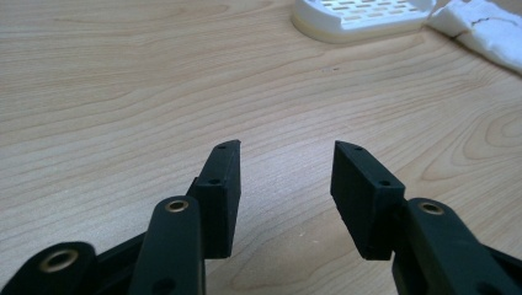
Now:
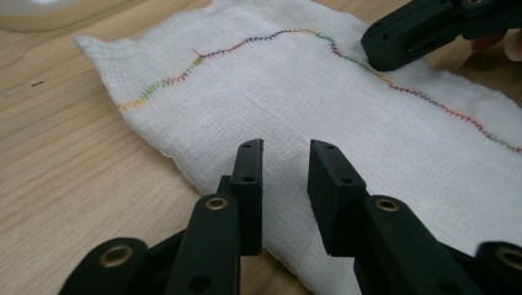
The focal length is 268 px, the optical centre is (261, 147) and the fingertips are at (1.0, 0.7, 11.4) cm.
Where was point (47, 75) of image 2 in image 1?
[339, 66]
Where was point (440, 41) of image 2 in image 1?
out of view
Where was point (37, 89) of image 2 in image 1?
[336, 71]
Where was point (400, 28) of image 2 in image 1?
out of view
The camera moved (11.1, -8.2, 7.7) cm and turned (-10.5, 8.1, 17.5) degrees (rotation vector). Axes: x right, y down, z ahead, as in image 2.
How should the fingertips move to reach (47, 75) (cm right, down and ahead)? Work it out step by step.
Same point in image 1: (339, 66)
Lens distortion: small
Without the rotation = (339, 66) rotated by (10.5, -8.1, -17.5) degrees = (268, -4)
Parallax in x = 268 - 47 = 221 px
Pixels from centre = 268 - 261 = 7 px
Depth = (focal length * move right - pixels from centre * move ahead) / parallax = (268 * 11.1 - 7 * 7.7) / 221 = (2974.8 - 53.9) / 221 = 2920.9 / 221 = 13.2 cm
Right of the camera: about -10.7 cm
Down from the camera: about -3.6 cm
From the fingertips = (right, down, depth) - fingertips = (-10.7, -3.6, 13.2) - (1.0, 0.7, 11.4) = (-11.7, -4.3, 1.8) cm
Would closing now pinch that exact spot? no
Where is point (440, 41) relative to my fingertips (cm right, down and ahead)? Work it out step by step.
Same point in image 1: out of view, so can't triangulate
Estimated depth: about 12.8 cm
Right of the camera = (x - centre x) * depth / focal length = (440 - 261) * 12.8 / 268 = 8.5 cm
Down from the camera = (y - centre y) * depth / focal length = (41 - 147) * 12.8 / 268 = -5.1 cm
From the fingertips = (right, down, depth) - fingertips = (8.5, -5.1, 12.8) - (1.0, 0.7, 11.4) = (7.5, -5.8, 1.4) cm
Would closing now pinch that exact spot? no
